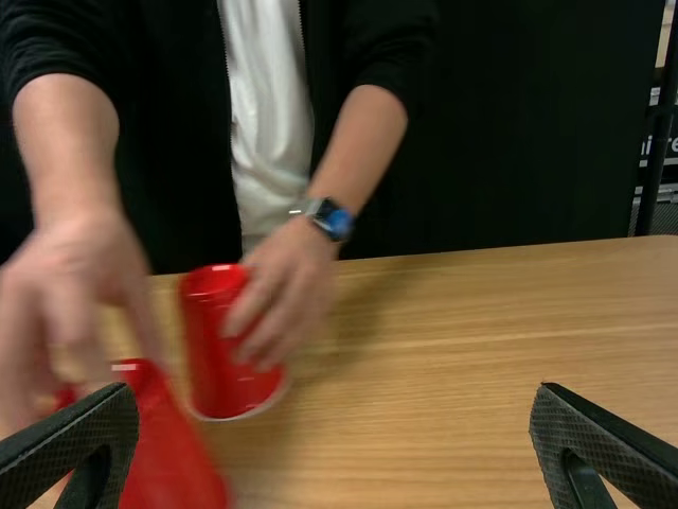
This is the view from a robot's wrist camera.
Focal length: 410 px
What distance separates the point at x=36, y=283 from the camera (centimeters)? I'd estimate 23.2 cm.
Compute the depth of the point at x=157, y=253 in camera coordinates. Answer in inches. Its depth is about 28.1 in.
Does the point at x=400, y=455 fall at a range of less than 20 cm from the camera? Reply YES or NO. NO.
